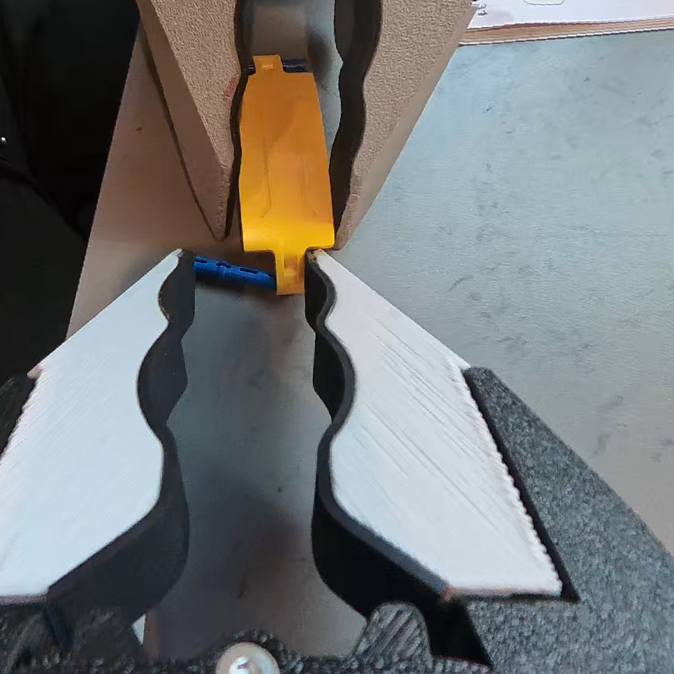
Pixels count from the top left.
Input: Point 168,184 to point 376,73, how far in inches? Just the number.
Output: 2.5
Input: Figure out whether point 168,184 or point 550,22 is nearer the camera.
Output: point 168,184
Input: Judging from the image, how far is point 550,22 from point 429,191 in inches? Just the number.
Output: 2.8
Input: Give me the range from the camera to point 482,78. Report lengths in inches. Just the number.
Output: 7.1
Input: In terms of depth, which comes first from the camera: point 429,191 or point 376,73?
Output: point 376,73
